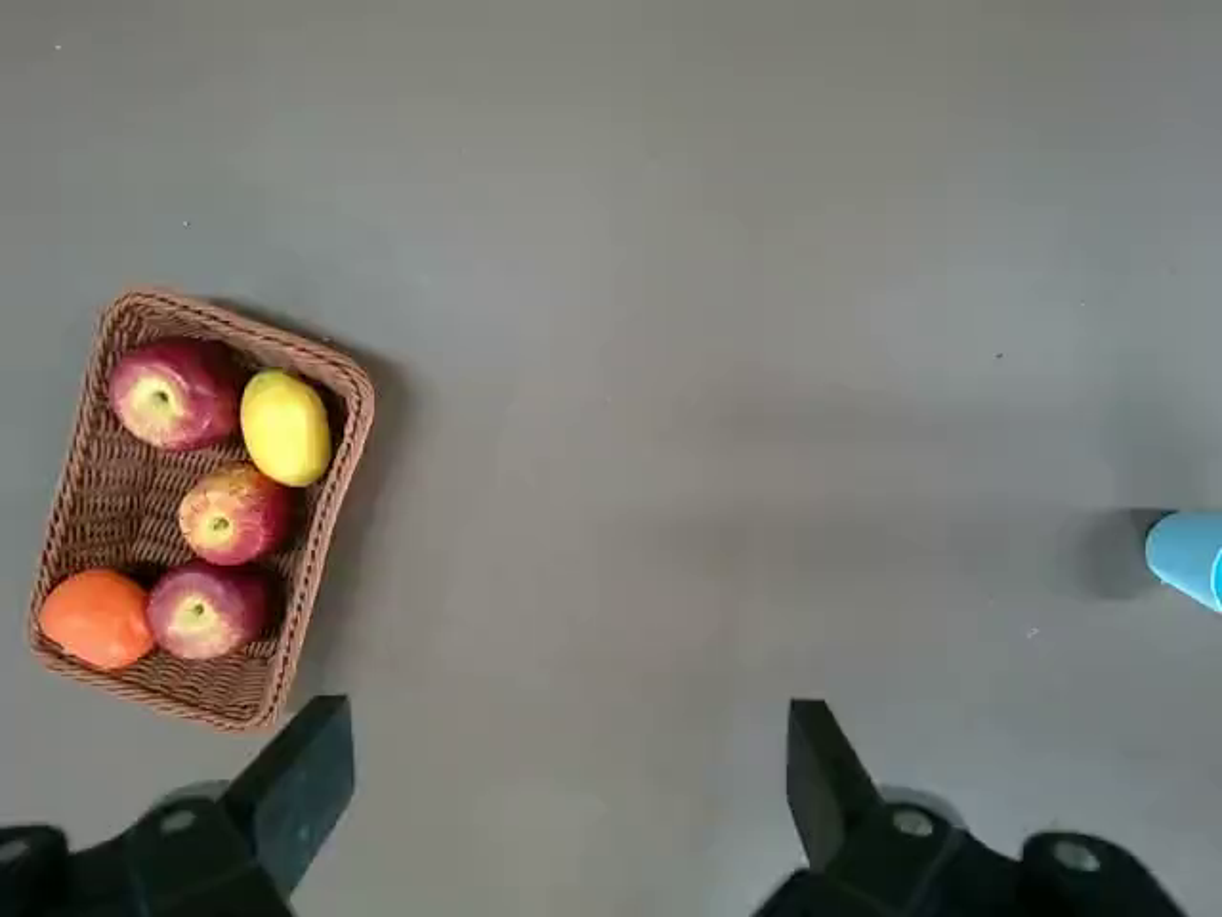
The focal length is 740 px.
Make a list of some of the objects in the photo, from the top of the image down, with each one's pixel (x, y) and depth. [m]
1. red apple: [178, 394]; 0.493 m
2. yellow lemon: [285, 430]; 0.509 m
3. brown wicker basket: [115, 499]; 0.553 m
4. red apple: [233, 514]; 0.512 m
5. red apple: [199, 610]; 0.525 m
6. orange fruit: [96, 616]; 0.518 m

